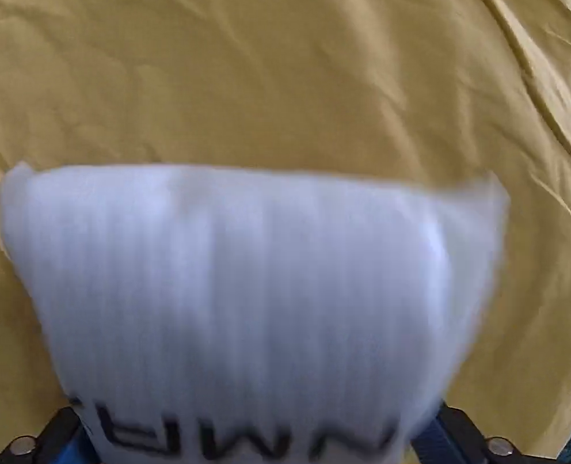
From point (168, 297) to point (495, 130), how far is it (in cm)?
11.0

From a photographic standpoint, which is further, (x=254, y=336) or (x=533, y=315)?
(x=533, y=315)

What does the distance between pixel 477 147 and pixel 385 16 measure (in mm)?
51

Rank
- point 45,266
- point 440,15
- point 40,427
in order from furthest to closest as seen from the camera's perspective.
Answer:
point 40,427
point 440,15
point 45,266

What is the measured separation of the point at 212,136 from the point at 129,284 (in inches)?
2.23

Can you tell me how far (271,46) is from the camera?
0.322ft

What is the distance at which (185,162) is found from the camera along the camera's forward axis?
105mm

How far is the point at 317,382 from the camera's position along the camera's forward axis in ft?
0.221

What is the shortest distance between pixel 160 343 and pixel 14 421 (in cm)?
14.6

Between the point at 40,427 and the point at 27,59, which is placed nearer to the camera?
the point at 27,59

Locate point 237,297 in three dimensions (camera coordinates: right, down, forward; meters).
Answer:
(-0.009, 0.012, 0.066)

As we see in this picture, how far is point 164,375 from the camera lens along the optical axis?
0.065 meters

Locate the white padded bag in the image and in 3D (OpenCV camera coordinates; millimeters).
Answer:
(257, 320), at (-5, 17, 66)

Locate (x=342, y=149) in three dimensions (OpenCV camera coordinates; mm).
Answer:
(17, -25, 103)

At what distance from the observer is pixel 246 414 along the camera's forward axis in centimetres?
6.7

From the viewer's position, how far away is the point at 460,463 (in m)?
0.064

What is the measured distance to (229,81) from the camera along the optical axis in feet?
0.331

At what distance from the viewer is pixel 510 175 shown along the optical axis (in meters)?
0.102
